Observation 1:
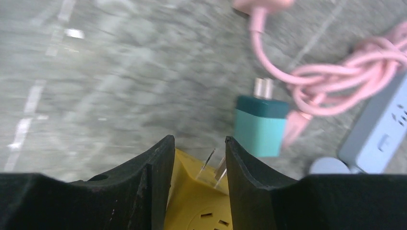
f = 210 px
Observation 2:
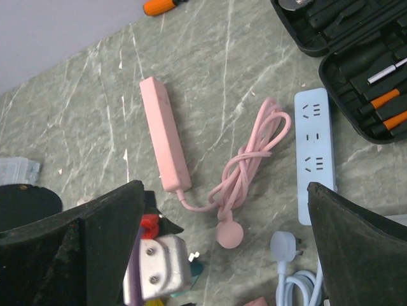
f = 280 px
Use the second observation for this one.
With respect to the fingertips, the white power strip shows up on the right side of the frame.
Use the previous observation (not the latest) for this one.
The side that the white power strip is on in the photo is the right.
